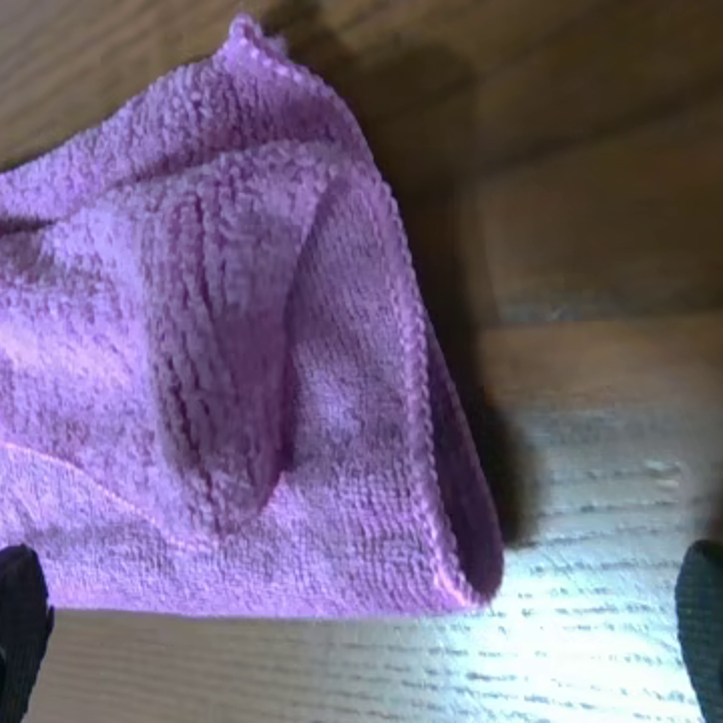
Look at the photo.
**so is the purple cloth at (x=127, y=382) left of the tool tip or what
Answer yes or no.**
Yes

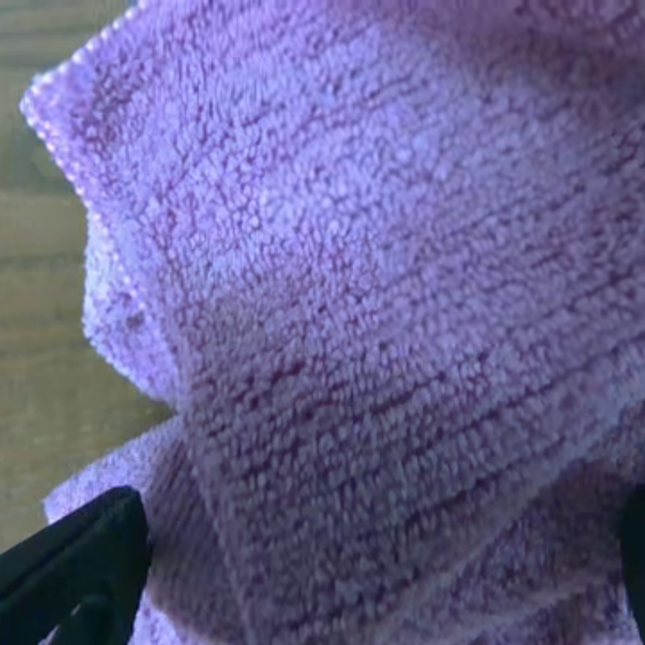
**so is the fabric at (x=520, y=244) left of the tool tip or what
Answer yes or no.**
No

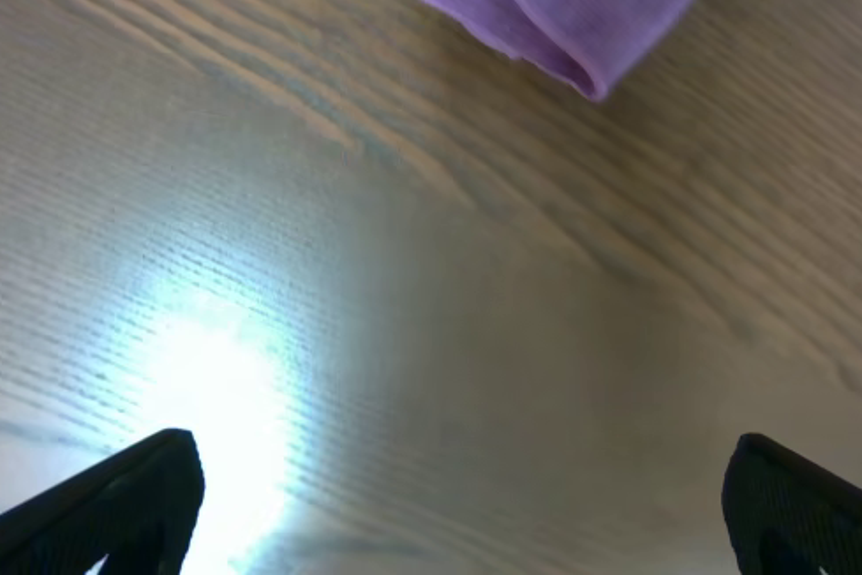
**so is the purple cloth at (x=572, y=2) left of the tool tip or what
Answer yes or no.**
No

